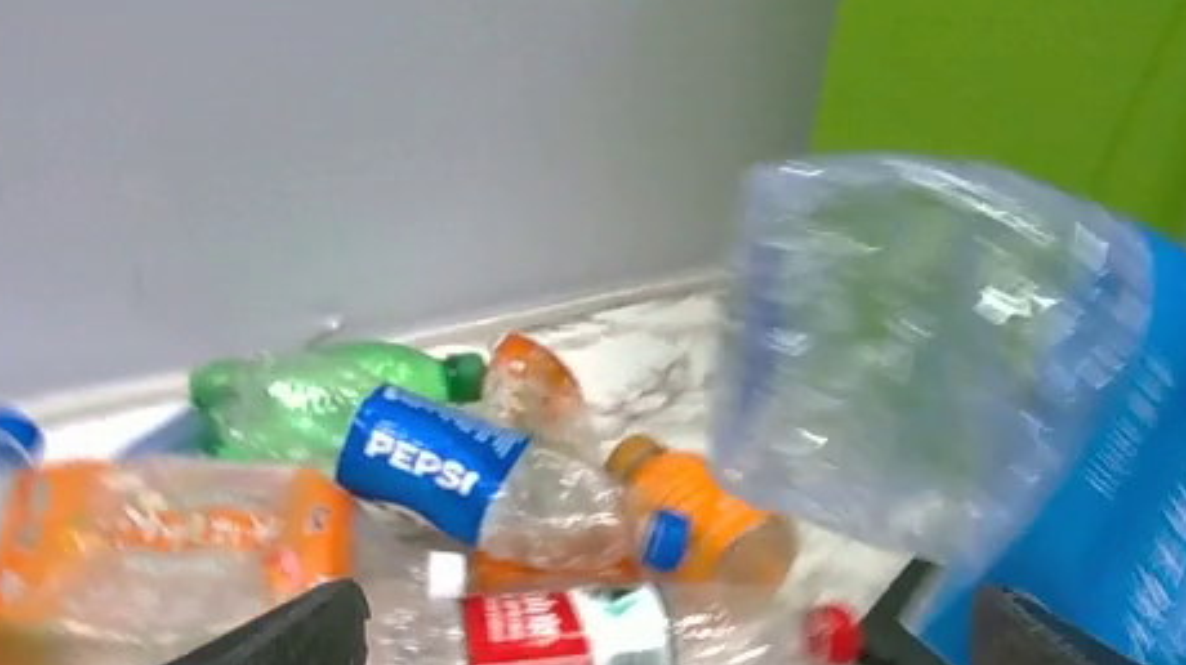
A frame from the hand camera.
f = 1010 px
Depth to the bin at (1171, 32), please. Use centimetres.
45.9 cm
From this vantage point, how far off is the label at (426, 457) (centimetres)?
46.3 cm
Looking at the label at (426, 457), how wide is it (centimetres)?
7.3 cm
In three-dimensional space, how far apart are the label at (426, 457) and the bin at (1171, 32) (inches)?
15.5 in
